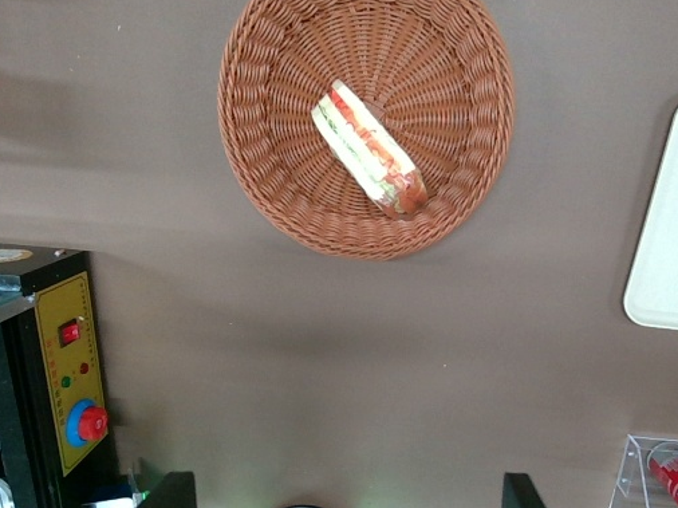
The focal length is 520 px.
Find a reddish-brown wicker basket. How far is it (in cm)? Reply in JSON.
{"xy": [282, 66], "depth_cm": 53.7}
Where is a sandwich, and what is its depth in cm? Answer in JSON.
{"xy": [369, 149], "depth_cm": 47.6}
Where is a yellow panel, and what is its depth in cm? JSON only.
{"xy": [67, 374], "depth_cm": 60.1}
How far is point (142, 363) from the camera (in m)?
0.680
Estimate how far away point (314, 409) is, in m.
0.692
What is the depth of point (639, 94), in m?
0.539
